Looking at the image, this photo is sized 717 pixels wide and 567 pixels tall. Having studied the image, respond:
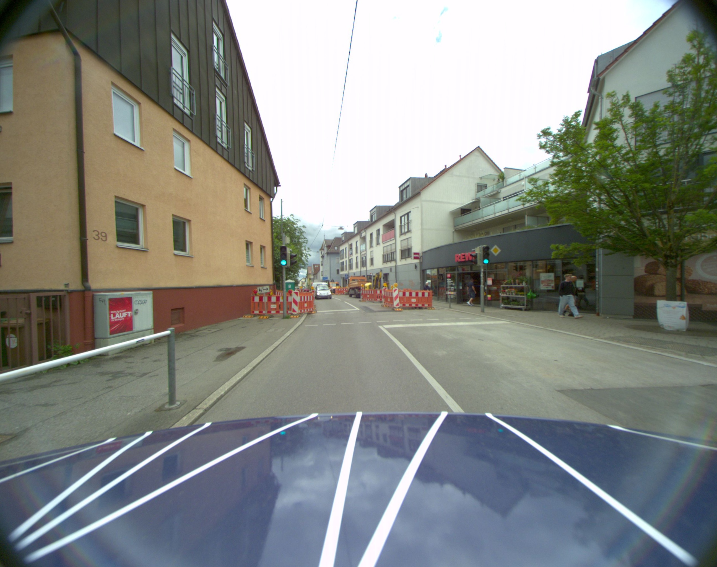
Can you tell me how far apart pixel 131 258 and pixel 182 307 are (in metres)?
2.19

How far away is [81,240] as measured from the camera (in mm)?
5399

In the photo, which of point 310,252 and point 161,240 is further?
point 310,252

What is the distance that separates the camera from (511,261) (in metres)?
14.7

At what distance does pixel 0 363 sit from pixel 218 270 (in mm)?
5788

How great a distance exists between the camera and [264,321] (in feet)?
37.2

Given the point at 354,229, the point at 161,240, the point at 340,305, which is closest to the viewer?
the point at 161,240

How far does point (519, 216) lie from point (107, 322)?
23695 millimetres

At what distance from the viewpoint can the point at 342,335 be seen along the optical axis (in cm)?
833

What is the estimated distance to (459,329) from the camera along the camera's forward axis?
9.00m

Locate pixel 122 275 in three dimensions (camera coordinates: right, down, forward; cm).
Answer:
(-596, -27, 631)

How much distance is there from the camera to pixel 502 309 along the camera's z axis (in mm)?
14727

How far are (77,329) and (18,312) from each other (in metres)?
1.16

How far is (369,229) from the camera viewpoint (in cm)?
3994

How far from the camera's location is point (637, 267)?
34.7ft

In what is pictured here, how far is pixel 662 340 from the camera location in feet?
22.9

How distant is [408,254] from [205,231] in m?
21.3

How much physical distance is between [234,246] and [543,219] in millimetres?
20789

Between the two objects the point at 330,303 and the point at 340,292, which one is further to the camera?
the point at 340,292

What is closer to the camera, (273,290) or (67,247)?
(67,247)

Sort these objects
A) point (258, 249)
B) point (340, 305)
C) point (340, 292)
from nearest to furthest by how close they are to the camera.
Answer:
point (258, 249) → point (340, 305) → point (340, 292)

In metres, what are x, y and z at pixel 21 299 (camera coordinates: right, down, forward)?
(-6.91, 0.28, 5.14)

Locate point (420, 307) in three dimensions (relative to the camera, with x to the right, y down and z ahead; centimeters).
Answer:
(353, 122, 1474)
